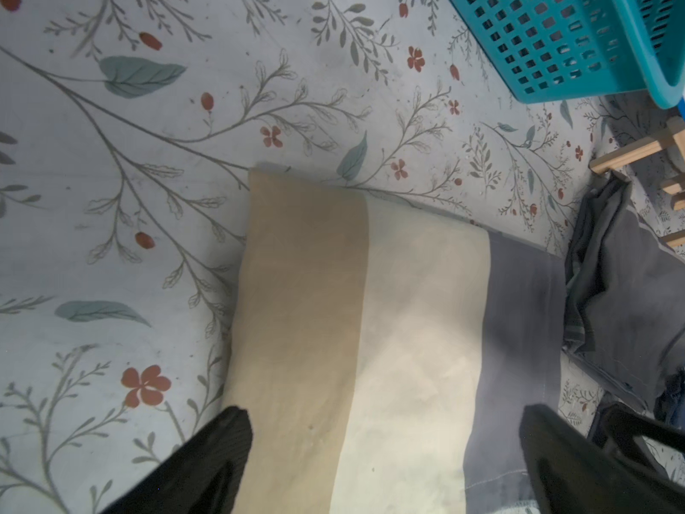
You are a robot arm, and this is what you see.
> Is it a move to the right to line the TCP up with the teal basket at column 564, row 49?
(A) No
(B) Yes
B
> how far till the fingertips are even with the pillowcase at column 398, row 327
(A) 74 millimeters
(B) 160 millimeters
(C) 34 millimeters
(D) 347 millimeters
A
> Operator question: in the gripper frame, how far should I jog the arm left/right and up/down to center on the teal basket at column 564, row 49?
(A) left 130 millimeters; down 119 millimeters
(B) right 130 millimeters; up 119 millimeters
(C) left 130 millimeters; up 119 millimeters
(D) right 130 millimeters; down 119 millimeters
B
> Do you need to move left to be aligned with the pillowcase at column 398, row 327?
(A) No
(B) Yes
A
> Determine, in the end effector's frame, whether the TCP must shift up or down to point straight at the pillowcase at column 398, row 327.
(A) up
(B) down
B
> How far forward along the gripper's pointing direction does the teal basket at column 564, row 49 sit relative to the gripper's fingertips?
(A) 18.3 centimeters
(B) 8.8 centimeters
A
